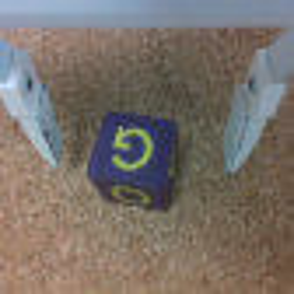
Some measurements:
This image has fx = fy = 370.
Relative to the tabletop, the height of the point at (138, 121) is 0.03 m.
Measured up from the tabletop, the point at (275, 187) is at 0.00 m.
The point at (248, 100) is 0.05 m above the tabletop.
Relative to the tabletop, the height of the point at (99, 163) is 0.03 m.
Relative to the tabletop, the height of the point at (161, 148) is 0.03 m.
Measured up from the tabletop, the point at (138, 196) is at 0.02 m.
